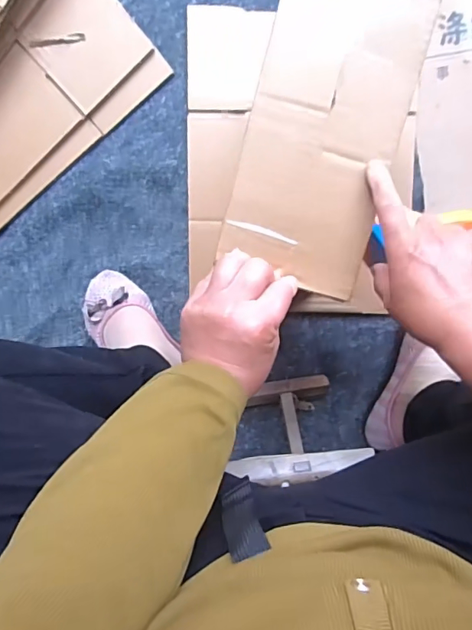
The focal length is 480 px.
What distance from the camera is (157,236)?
677 millimetres

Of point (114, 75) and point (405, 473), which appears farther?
point (114, 75)

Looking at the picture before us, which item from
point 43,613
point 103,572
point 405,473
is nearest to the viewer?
point 43,613

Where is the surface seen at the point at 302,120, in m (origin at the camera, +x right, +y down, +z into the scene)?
(0.056, -0.162, 0.415)

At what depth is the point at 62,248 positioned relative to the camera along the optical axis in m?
0.69

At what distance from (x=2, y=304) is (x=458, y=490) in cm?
61.3

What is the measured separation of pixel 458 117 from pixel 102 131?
0.48 meters

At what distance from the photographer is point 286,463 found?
19.78 inches

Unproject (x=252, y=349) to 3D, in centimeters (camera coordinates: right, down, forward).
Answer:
(1.3, 2.7, 37.0)

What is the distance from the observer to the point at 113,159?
2.186 feet

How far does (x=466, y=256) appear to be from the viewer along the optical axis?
361 millimetres

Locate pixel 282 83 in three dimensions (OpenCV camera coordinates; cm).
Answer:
(3.9, -19.1, 41.4)

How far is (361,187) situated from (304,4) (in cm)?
15.3

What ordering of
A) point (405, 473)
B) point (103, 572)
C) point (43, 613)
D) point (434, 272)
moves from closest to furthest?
point (43, 613) < point (103, 572) < point (434, 272) < point (405, 473)

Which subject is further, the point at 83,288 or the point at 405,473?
the point at 83,288

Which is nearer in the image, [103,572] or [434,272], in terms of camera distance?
[103,572]

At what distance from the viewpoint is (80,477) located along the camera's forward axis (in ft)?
1.00

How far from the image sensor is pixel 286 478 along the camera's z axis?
495mm

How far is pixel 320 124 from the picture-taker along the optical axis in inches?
16.39

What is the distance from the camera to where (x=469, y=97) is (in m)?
0.67

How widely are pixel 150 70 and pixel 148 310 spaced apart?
0.31m

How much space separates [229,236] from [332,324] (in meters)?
0.30

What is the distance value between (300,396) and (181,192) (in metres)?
0.33
